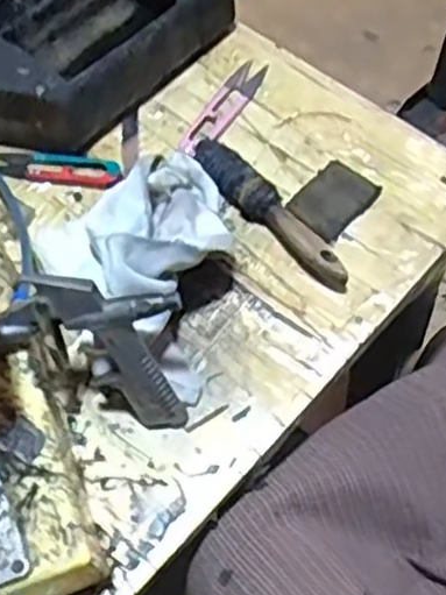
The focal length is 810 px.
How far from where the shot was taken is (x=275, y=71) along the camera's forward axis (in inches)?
24.62

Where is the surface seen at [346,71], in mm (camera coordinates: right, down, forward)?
(195, -356, 1299)

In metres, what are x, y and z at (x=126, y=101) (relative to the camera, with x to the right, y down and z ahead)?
(-0.071, -0.143, 0.608)

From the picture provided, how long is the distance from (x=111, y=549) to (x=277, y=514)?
0.327 feet

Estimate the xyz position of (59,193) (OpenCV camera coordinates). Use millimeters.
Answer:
(-115, -73, 582)

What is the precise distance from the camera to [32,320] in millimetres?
443

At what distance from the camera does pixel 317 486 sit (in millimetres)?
484

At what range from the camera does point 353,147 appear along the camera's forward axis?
58.7 centimetres

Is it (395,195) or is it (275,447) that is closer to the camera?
(275,447)

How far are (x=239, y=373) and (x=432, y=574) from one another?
0.574ft

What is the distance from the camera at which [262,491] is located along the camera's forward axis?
1.604ft

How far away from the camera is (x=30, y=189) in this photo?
586mm

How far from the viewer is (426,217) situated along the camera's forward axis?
1.820 feet

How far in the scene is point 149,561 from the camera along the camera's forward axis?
45.3 cm

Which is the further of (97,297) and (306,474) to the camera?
(306,474)

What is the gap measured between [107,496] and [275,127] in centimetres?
29.4

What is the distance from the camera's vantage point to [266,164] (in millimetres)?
583

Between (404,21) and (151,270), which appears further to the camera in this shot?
(404,21)

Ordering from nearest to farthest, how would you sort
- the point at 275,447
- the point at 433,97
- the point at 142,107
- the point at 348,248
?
1. the point at 275,447
2. the point at 348,248
3. the point at 142,107
4. the point at 433,97

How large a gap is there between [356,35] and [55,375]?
997 millimetres

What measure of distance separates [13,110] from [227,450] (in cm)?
27.6

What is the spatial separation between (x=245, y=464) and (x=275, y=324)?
0.096 m

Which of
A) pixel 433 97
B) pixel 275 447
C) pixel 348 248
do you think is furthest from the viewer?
pixel 433 97
